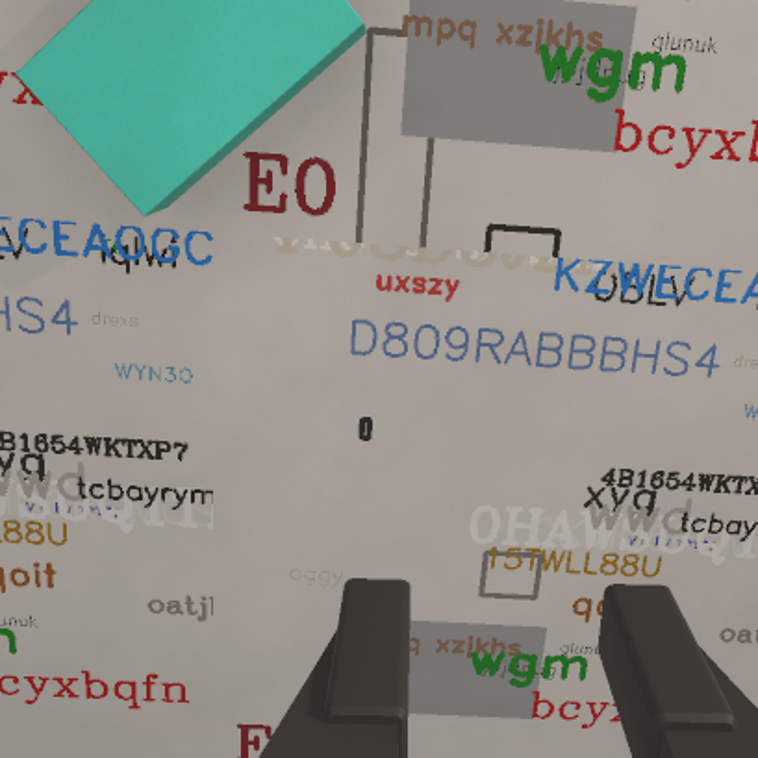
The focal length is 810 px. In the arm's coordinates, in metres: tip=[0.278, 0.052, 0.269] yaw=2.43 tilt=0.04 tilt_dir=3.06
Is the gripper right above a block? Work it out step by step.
Block: pixel (191, 56)
Spot straight below the gripper: (428, 275)
Error right in the image ~ -0.068 m
Error up in the image ~ 0.065 m
Image right, in the arm's axes = (cos(yaw), sin(yaw)) = (cos(2.43), sin(2.43)) = (-0.757, 0.653)
Image up, in the arm's axes = (-sin(yaw), cos(yaw)) = (-0.653, -0.757)
Move = error right * image right + error up * image up = -0.068 * (-0.757, 0.653) + 0.065 * (-0.653, -0.757) = (0.009, -0.094) m
New position = tip + move = (0.278, 0.052) + (0.009, -0.094) = (0.287, -0.042) m
Distance to move = sqrt(0.009**2 + (-0.094)**2) = 0.094 m
Lined up (within 0.02 m)? 0.094 >= 0.02, so no
